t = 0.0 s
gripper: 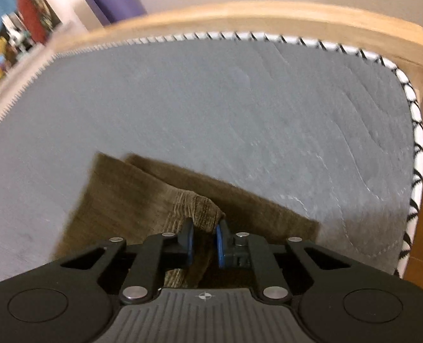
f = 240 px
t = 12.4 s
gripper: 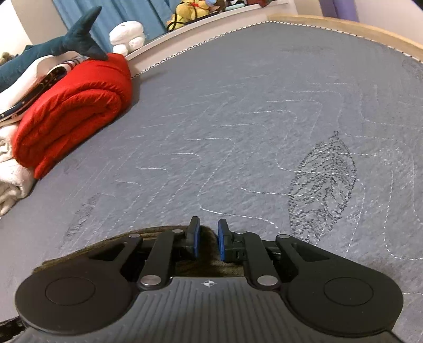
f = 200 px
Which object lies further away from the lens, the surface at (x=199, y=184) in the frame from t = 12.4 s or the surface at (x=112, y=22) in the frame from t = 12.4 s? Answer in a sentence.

Given the surface at (x=199, y=184) in the frame from t = 12.4 s and the surface at (x=112, y=22) in the frame from t = 12.4 s, the farther one from the lens is the surface at (x=112, y=22) in the frame from t = 12.4 s.

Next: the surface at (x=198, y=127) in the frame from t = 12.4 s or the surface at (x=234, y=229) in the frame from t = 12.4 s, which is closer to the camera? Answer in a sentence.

Between the surface at (x=234, y=229) in the frame from t = 12.4 s and the surface at (x=198, y=127) in the frame from t = 12.4 s, the nearer to the camera turns out to be the surface at (x=234, y=229) in the frame from t = 12.4 s.

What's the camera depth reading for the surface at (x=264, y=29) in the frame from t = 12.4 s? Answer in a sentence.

The surface at (x=264, y=29) in the frame from t = 12.4 s appears at a camera distance of 31 inches.

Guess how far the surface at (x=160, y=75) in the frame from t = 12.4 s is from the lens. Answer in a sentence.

Seen from the camera, the surface at (x=160, y=75) in the frame from t = 12.4 s lies at a depth of 32 inches.

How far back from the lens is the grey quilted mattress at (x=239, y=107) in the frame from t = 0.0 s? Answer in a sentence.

The depth of the grey quilted mattress at (x=239, y=107) in the frame from t = 0.0 s is 10 inches.

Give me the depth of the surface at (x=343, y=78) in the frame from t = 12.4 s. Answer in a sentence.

From the look of it, the surface at (x=343, y=78) in the frame from t = 12.4 s is 11 inches from the camera.

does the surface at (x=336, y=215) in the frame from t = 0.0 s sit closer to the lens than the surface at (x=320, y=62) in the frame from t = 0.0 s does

Yes

